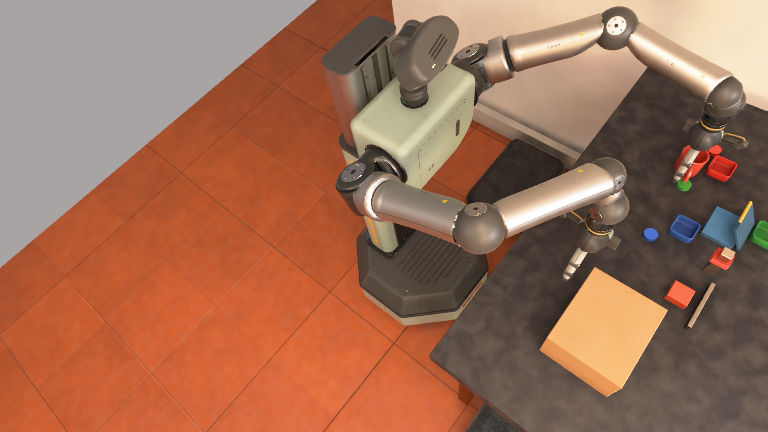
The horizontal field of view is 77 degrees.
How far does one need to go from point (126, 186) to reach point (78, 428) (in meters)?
1.230

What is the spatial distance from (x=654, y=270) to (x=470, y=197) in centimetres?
104.3

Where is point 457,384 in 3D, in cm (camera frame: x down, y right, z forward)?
(67.5, 29.4, 192.5)

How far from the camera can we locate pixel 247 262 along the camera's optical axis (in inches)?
91.15

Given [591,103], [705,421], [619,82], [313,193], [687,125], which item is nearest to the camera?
[705,421]

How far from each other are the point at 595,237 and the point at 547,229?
0.296 metres

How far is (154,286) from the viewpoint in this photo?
7.596ft

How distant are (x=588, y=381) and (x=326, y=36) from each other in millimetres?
2575

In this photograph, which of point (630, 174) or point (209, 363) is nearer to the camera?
point (630, 174)

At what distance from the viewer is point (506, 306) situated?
127.4cm

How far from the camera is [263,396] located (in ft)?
6.554

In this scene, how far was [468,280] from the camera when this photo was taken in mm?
1901

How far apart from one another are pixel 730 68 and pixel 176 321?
93.39 inches

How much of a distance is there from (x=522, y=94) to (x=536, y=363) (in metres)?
1.442

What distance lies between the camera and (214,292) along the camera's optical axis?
2.259 metres

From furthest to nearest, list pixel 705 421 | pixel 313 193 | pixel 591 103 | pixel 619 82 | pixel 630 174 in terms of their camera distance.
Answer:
pixel 313 193 > pixel 591 103 > pixel 619 82 > pixel 630 174 > pixel 705 421

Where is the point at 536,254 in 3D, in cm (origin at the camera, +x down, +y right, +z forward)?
(10.7, 42.3, 133.5)

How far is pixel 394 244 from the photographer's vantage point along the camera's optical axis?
1916 millimetres

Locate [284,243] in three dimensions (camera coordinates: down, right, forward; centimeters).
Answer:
(13.4, -48.5, 234.1)

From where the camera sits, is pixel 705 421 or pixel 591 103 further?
pixel 591 103

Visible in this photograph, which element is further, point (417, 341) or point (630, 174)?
point (417, 341)

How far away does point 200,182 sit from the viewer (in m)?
2.590

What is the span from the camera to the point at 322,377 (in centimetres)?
200.5
